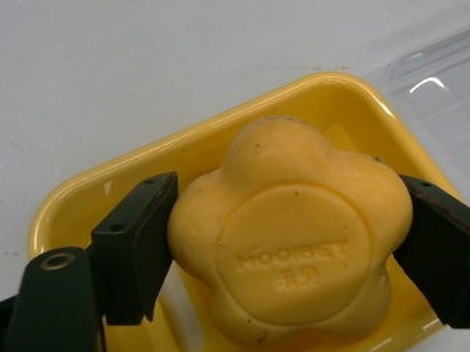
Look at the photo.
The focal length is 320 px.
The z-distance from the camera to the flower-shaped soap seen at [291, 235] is 68 mm.
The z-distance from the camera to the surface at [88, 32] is 178 mm.
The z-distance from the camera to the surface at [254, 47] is 169 mm.
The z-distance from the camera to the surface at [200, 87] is 161 mm.
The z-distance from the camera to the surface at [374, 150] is 117 mm.
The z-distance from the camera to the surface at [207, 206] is 72 mm.
